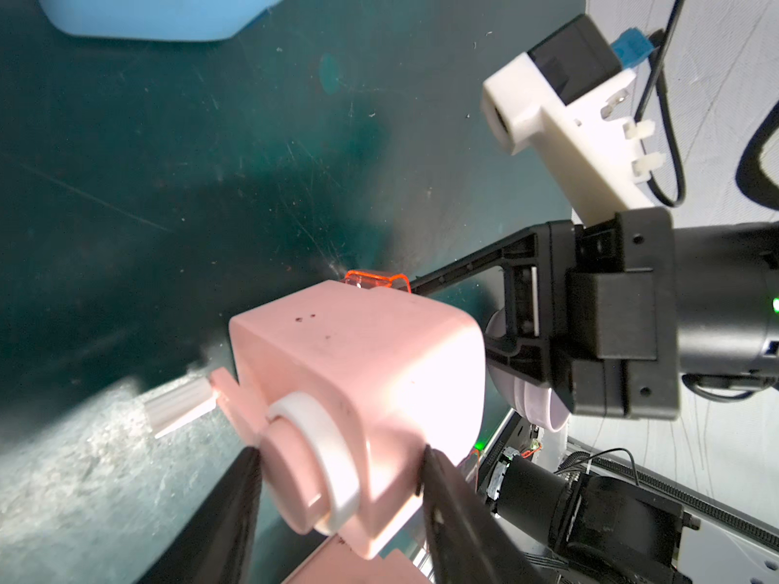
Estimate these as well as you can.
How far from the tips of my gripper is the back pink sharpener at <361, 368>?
Around 3.2 cm
